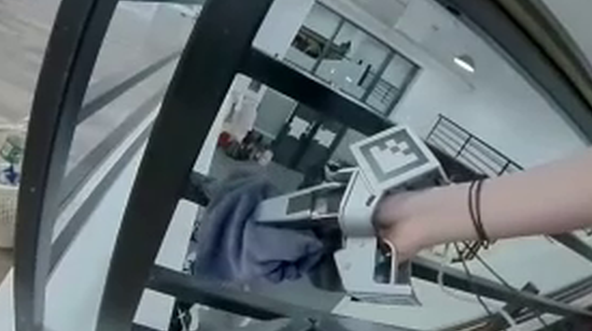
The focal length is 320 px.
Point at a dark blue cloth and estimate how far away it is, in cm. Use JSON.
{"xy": [240, 248], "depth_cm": 36.3}
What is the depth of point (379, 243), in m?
0.299
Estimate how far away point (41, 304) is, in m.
0.484
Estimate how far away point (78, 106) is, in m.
0.366
